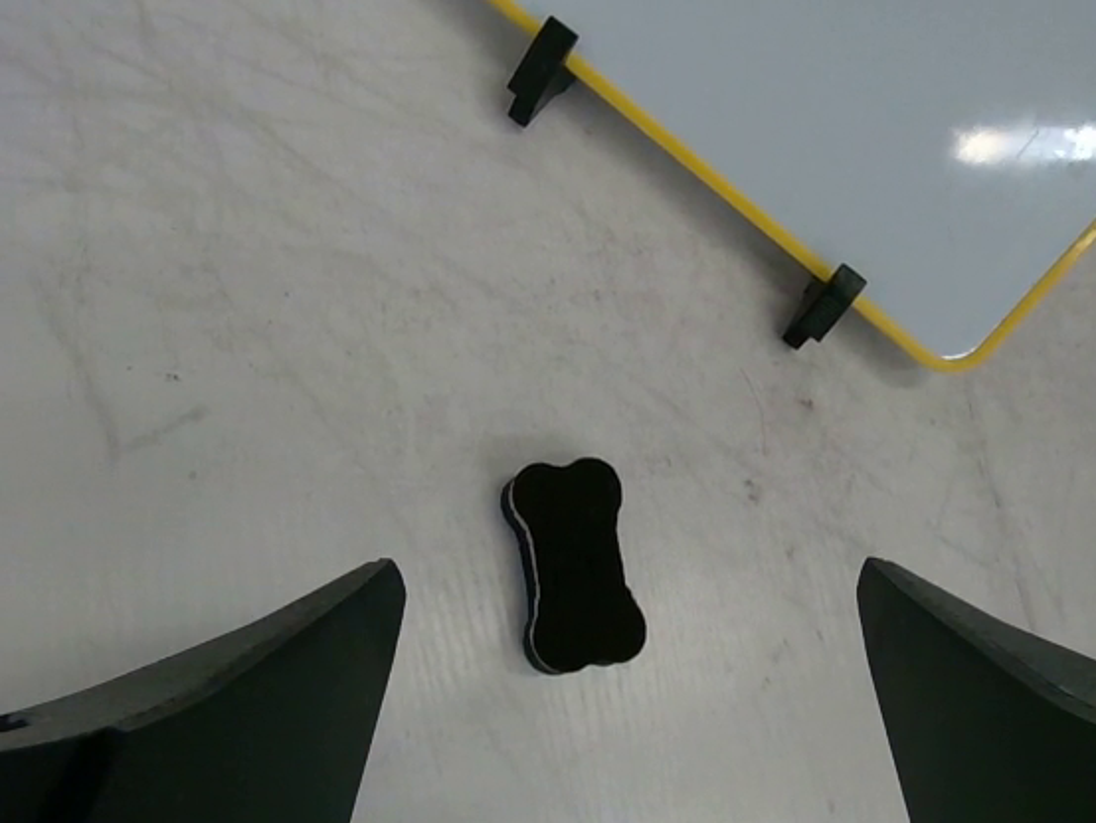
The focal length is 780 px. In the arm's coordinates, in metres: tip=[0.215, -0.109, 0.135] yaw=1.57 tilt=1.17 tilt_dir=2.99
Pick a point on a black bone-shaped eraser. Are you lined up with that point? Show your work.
Black bone-shaped eraser: pixel (574, 564)
Spot straight below the gripper: (509, 630)
Gap right in the image ≈ 0.018 m
Gap up in the image ≈ 0.021 m
Image right, in the arm's axes = (cos(yaw), sin(yaw)) = (cos(1.57), sin(1.57)) = (0.001, 1.000)
Image up, in the arm's axes = (-sin(yaw), cos(yaw)) = (-1.000, 0.001)
Move = gap right × image right + gap up × image up = 0.018 × (0.001, 1.000) + 0.021 × (-1.000, 0.001) = (-0.021, 0.018) m
Goal = tip + move = (0.215, -0.109) + (-0.021, 0.018) = (0.194, -0.091) m
Length of the move = √((-0.021)² + 0.018²) = 0.028 m
Lined up (within 0.02 m)? 0.028 ≥ 0.02, so no
